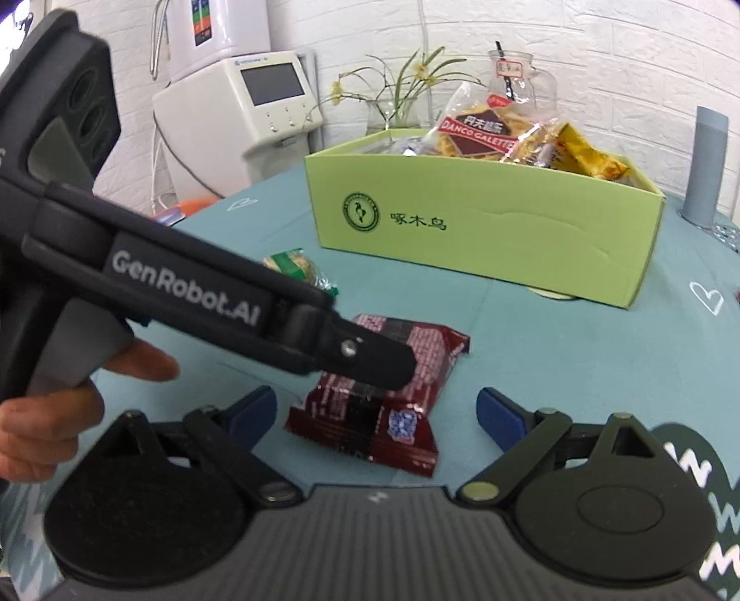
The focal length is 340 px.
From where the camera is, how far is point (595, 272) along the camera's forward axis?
0.690ft

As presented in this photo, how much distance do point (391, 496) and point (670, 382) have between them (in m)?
0.205

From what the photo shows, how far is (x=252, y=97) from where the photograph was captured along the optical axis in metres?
0.590

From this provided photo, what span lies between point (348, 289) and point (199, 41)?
2.588 feet

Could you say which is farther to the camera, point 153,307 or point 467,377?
point 467,377

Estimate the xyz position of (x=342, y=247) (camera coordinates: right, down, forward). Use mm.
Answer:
(-36, -57, 313)

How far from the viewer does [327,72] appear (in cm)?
69.0

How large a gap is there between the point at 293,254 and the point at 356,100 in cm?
61.8

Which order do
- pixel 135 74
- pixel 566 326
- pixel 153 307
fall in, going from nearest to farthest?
pixel 153 307, pixel 566 326, pixel 135 74

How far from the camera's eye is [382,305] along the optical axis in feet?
0.799

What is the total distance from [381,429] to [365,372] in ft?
0.169

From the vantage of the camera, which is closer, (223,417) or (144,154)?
(223,417)

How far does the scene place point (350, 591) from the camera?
0.034 meters

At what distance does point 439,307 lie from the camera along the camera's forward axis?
0.776 feet

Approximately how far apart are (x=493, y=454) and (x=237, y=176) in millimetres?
777

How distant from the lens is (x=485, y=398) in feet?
0.414

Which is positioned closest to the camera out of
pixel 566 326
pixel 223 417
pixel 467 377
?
pixel 223 417

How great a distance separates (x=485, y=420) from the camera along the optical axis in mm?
127

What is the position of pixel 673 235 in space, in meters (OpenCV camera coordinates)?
(0.373, -0.093, 0.314)

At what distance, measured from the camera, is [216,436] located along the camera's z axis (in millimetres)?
71

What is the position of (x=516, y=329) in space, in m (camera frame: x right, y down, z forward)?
(0.087, 0.013, 0.211)

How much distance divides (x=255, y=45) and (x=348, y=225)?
2.214ft

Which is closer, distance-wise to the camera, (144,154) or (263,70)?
(263,70)
